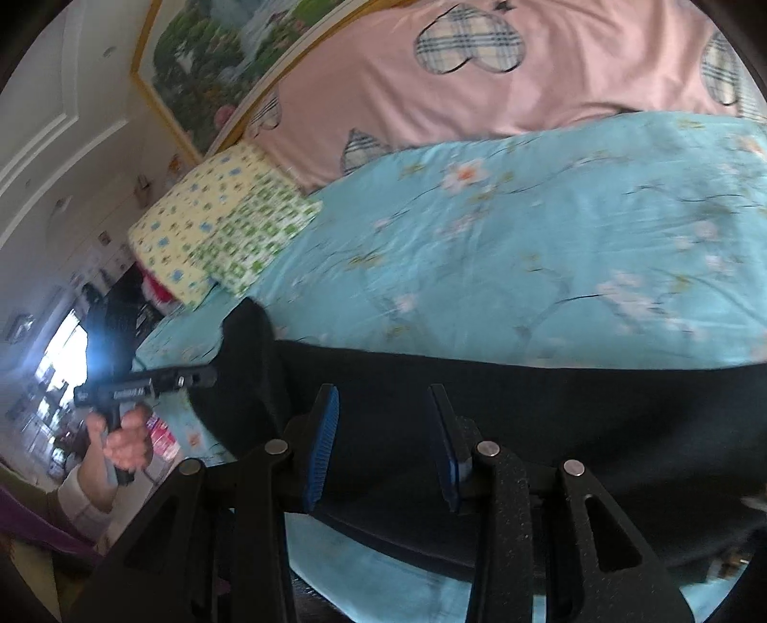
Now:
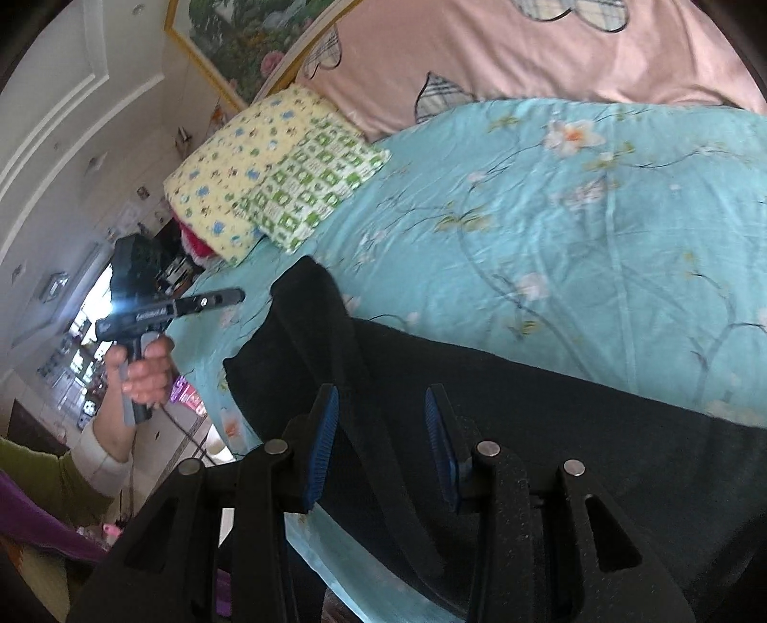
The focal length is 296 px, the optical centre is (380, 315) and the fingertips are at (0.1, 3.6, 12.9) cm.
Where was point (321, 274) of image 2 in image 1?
[259, 311]
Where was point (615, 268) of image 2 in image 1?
[466, 279]
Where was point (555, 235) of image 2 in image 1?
[429, 262]
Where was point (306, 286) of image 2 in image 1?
[248, 321]
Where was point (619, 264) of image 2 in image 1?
[471, 275]
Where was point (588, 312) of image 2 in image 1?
[438, 314]
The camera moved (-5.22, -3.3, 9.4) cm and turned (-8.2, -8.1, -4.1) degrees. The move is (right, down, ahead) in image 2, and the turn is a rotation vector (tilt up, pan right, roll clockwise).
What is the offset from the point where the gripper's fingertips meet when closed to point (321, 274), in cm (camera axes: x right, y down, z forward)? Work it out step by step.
Same point in image 1: (259, 311)
Lens distortion: too large to triangulate
Depth: about 35.9 cm
Right of the camera: about -7.3 cm
Down from the camera: about -5.1 cm
Offset = (right, down, depth) - fingertips = (-7.3, -5.1, 35.9) - (0.1, 3.6, 12.9) = (-7.4, -8.7, 23.0) cm
Would closing now pinch that exact spot? no
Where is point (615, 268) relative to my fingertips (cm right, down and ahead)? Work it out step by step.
Same point in image 1: (466, 279)
Lens distortion: too large to triangulate
Depth: about 17.5 cm
Right of the camera: about 18.4 cm
Down from the camera: about -3.7 cm
Offset = (right, down, depth) - fingertips = (18.4, -3.7, 17.5) - (0.1, 3.6, 12.9) = (18.3, -7.3, 4.6) cm
Would closing now pinch that exact spot? no
